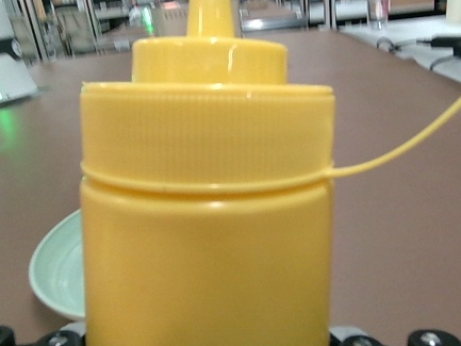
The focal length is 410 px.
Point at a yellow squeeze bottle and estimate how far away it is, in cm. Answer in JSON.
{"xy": [207, 191], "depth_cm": 7.6}
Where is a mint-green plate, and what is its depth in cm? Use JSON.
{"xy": [55, 268], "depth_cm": 33.4}
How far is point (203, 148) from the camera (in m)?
0.076
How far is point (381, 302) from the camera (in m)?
0.283
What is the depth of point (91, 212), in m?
0.084
